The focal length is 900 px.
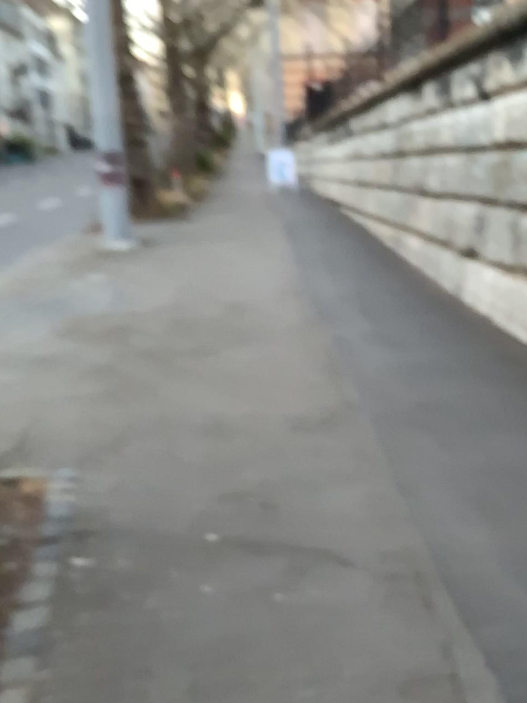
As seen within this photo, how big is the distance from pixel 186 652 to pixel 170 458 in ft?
5.19

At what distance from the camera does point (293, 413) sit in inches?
184

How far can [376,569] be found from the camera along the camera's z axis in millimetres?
3041

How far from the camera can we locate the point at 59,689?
8.43 ft

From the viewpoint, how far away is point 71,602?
3009mm

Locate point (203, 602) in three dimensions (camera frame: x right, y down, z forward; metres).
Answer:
(-0.20, 0.82, 2.92)

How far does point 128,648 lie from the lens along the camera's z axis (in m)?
2.72

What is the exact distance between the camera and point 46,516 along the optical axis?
3.66 meters

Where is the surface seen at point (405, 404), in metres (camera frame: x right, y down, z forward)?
(0.75, 0.28, 4.71)

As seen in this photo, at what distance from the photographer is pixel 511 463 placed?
3884 mm

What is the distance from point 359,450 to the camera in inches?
162

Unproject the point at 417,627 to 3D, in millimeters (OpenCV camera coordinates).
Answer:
(462, 829, 2672)

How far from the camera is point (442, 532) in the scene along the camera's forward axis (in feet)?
10.7
